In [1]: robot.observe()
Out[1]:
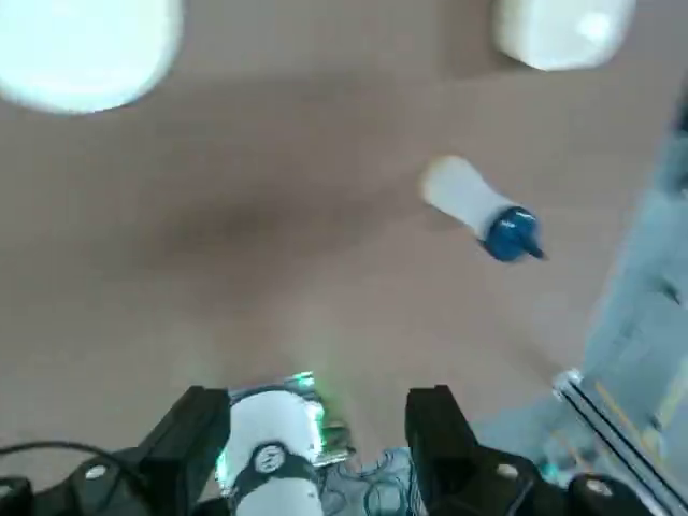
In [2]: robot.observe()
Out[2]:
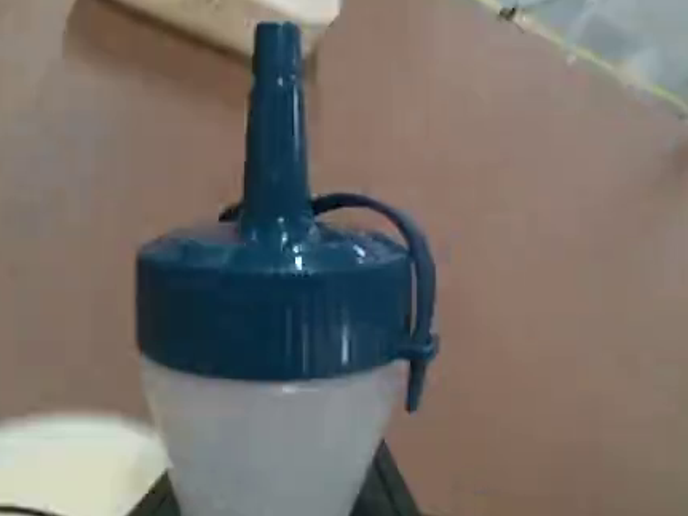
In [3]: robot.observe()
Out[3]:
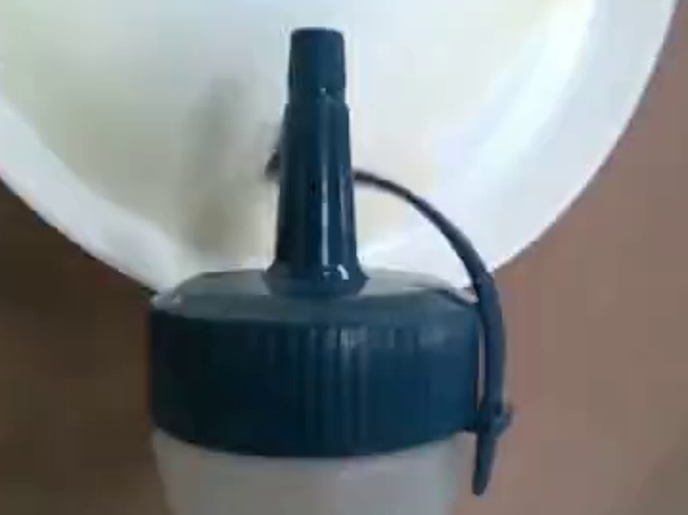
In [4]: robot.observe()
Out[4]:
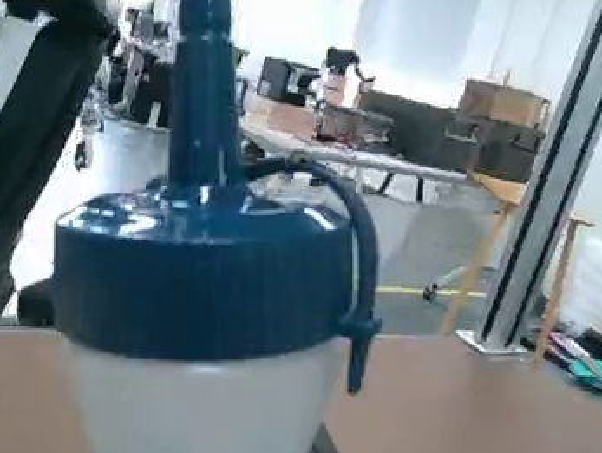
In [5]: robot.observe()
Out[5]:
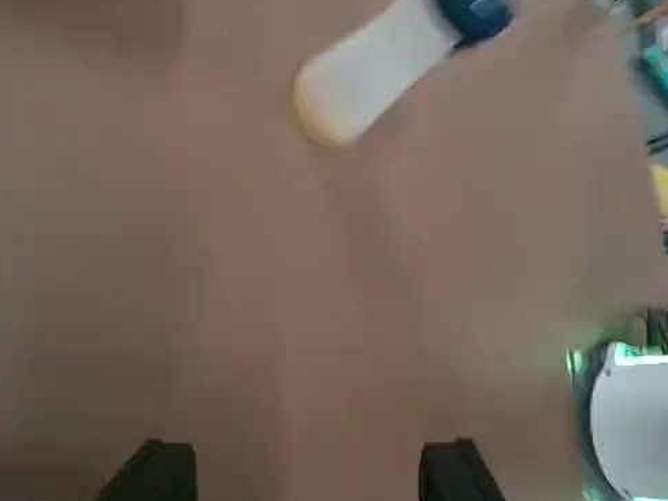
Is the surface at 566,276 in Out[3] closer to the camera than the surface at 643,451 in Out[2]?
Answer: Yep.
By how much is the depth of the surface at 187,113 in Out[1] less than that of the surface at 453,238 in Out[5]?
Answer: 7 cm.
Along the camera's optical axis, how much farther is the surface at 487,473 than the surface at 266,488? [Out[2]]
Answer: 29 cm.
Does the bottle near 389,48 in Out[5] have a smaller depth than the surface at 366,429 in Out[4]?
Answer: Yep.
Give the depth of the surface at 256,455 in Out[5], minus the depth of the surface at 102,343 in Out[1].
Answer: -20 cm.
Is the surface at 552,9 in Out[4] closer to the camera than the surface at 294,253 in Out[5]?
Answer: Nope.
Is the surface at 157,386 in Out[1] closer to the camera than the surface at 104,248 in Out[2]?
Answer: Nope.
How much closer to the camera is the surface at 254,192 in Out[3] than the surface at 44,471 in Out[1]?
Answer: 45 cm.
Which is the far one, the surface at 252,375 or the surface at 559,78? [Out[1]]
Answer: The surface at 252,375.
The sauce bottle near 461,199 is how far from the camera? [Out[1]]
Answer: 48 cm.
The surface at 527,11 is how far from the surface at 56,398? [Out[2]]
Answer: 321 cm.
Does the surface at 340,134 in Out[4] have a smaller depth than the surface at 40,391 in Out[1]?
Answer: Nope.
